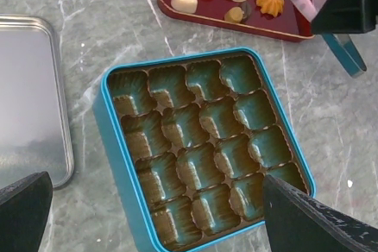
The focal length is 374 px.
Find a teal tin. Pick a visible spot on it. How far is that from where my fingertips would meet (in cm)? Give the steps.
Where the fingertips would meet: pixel (154, 183), depth: about 14.9 cm
Teal tin: pixel (116, 138), depth: about 33.5 cm
Ahead = object depth - fingertip depth = 33.5 - 14.9 = 18.6 cm
Right of the fingertips: about -4.1 cm
Down from the fingertips: about -1.9 cm
Straight-line distance = sqrt(ahead^2 + right^2 + down^2) = sqrt(18.6^2 + (-4.1)^2 + (-1.9)^2) = 19.1 cm
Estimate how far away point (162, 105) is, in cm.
38.8
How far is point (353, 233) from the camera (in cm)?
8.6
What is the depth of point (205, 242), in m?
0.326
